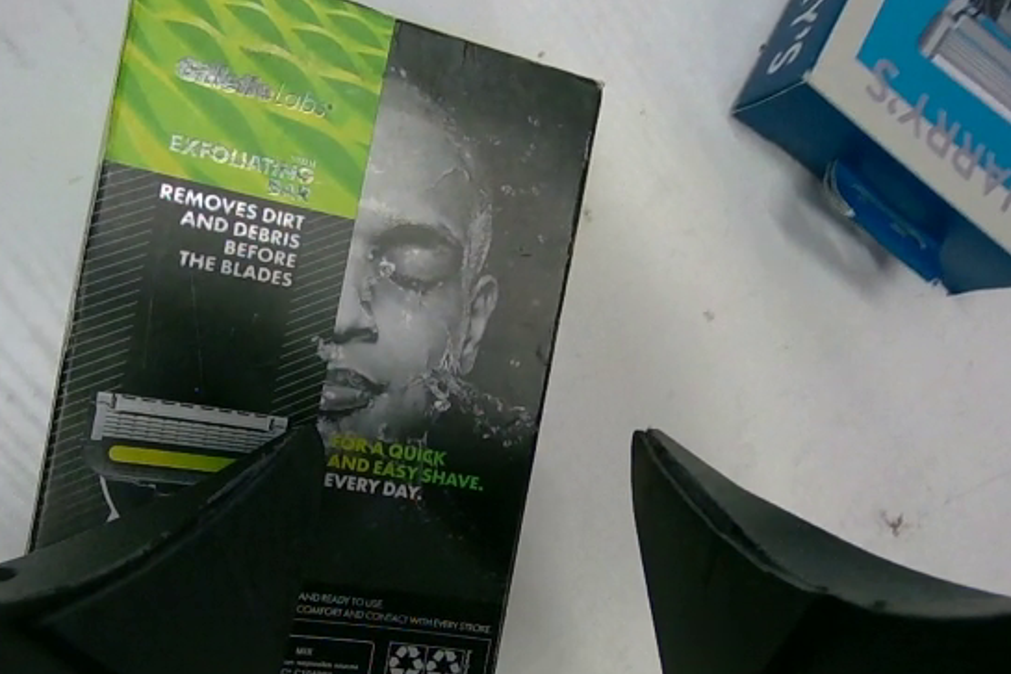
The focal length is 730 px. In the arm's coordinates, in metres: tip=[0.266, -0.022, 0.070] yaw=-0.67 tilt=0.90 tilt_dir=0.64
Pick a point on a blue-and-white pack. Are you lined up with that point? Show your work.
Blue-and-white pack: at (924, 75)
Where the gripper would land if lowered vertically: (474, 439)
Gap right in the picture ≈ 0.139 m
Gap up in the picture ≈ 0.097 m
Picture right, in the arm's axes = (cos(yaw), sin(yaw)) = (cos(-0.67), sin(-0.67)) = (0.784, -0.621)
Picture up, in the arm's axes = (-sin(yaw), cos(yaw)) = (0.621, 0.784)
Move = gap right × picture right + gap up × picture up = 0.139 × (0.784, -0.621) + 0.097 × (0.621, 0.784) = (0.169, -0.010) m
Goal = tip + move = (0.266, -0.022) + (0.169, -0.010) = (0.435, -0.032) m
Distance to move = √(0.169² + (-0.010)²) = 0.169 m
Lined up (within 0.02 m)? 0.169 ≥ 0.02, so no
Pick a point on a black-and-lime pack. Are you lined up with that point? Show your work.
Black-and-lime pack: at (334, 210)
Where the gripper would land if lowered vertically: (474, 439)
Gap right in the picture ≈ -0.029 m
Gap up in the picture ≈ 0.045 m
Picture right, in the arm's axes = (cos(yaw), sin(yaw)) = (cos(-0.67), sin(-0.67)) = (0.784, -0.621)
Picture up, in the arm's axes = (-sin(yaw), cos(yaw)) = (0.621, 0.784)
Move = gap right × picture right + gap up × picture up = -0.029 × (0.784, -0.621) + 0.045 × (0.621, 0.784) = (0.005, 0.053) m
Goal = tip + move = (0.266, -0.022) + (0.005, 0.053) = (0.271, 0.031) m
Distance to move = √(0.005² + 0.053²) = 0.053 m
Lined up (within 0.02 m)? 0.053 ≥ 0.02, so no
